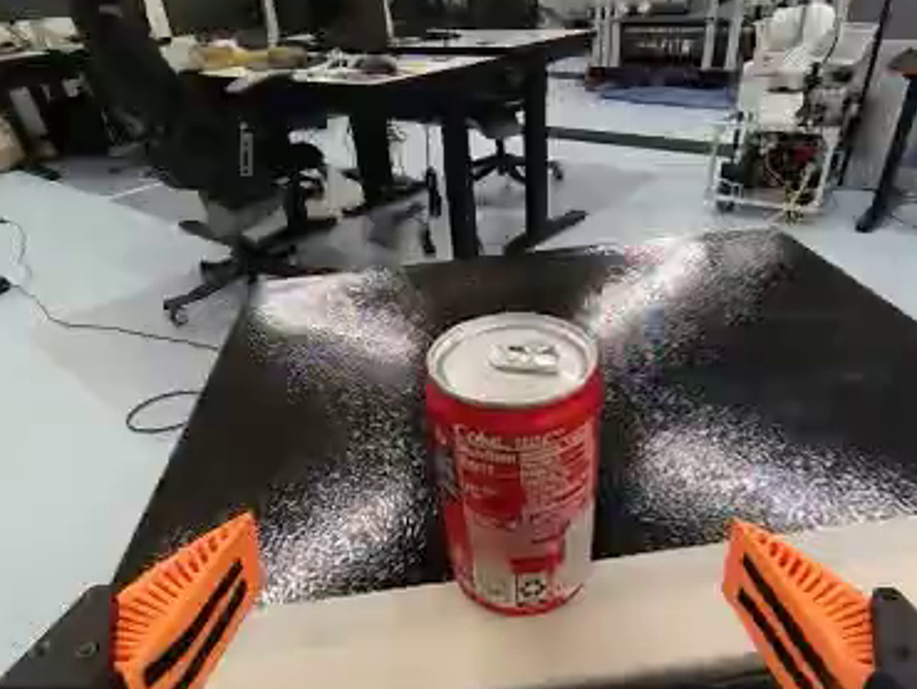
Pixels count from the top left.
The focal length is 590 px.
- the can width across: 5 centimeters.
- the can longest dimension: 11 centimeters.
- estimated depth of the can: 18 centimeters.
